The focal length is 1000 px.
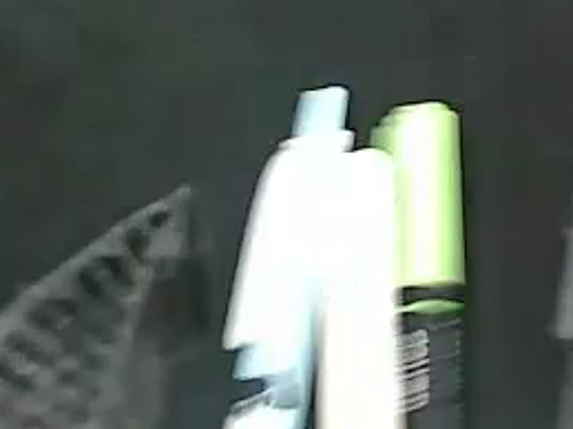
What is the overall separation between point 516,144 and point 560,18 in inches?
1.33

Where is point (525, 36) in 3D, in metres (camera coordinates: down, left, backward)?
(-0.042, -0.057, -0.236)

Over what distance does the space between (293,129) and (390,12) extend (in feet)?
0.12

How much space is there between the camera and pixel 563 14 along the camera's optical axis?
0.24 metres

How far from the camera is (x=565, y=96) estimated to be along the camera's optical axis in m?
0.23

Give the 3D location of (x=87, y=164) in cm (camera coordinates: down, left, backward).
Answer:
(-1.2, 4.7, -23.6)

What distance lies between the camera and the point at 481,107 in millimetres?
233

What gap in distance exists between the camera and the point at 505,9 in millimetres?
238

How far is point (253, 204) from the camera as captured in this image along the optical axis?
0.756 ft

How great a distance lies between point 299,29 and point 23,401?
158mm

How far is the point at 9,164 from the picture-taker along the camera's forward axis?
0.24 meters

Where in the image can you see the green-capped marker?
(419, 301)

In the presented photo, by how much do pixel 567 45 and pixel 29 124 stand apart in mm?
129

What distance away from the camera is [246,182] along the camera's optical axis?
0.23 metres

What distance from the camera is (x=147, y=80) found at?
24.0 centimetres
